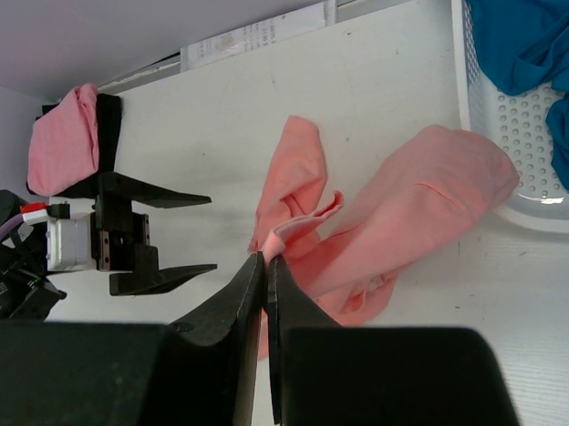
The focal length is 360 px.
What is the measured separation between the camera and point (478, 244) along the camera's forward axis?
40.9 centimetres

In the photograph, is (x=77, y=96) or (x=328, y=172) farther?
(x=77, y=96)

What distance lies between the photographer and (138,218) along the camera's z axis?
447 mm

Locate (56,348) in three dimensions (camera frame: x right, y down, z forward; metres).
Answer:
(-0.021, 0.013, 0.033)

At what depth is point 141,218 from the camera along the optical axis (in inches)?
17.74

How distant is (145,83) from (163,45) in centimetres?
10.1

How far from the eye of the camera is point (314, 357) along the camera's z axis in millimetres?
33

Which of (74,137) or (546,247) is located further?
(74,137)

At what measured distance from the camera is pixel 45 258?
381 mm

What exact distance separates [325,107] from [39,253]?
40.5 cm

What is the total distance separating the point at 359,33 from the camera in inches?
20.01

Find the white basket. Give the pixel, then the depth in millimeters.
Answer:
(515,133), 400 millimeters

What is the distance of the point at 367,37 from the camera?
0.50 m

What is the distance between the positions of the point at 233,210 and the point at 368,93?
0.27 m

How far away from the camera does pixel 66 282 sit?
0.81 m

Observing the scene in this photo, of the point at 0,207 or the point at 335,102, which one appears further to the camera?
the point at 335,102

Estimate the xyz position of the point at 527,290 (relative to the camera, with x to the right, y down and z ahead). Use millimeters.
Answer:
(263, 84, 382)

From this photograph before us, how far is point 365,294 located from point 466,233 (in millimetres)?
139
